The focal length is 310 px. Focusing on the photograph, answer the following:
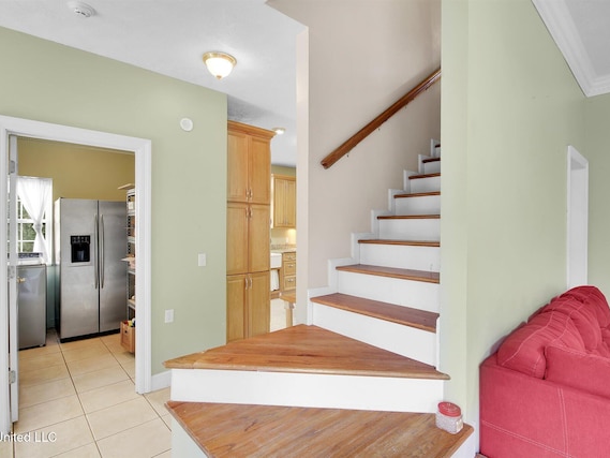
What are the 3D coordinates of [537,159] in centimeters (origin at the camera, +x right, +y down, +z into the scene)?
(154, -46, 208)

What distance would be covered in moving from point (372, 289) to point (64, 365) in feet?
11.2

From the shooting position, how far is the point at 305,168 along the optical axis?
2068 millimetres

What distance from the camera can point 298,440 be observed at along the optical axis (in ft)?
4.03

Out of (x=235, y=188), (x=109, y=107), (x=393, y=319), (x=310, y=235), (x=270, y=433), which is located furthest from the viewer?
(x=235, y=188)

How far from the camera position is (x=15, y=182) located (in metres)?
2.36

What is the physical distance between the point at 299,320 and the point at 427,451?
1.11m

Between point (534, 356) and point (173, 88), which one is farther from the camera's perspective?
point (173, 88)

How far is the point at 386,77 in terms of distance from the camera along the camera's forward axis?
2.70 meters

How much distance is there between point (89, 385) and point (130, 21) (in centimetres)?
306

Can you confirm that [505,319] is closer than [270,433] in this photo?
No

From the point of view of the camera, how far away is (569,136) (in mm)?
2787

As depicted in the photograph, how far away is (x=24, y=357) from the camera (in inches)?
138

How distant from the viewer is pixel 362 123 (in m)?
2.47

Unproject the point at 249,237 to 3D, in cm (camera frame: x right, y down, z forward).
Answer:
(-65, 10, 366)

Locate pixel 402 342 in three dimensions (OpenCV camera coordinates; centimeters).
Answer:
(50, 59, 162)

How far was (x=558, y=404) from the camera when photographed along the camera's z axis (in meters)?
1.25

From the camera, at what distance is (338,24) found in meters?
2.30

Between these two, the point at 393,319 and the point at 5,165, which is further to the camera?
the point at 5,165

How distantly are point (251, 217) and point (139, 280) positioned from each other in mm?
1372

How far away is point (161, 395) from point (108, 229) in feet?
8.39

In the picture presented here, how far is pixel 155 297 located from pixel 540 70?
3.49m

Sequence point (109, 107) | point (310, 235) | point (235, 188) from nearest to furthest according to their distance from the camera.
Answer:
point (310, 235) → point (109, 107) → point (235, 188)
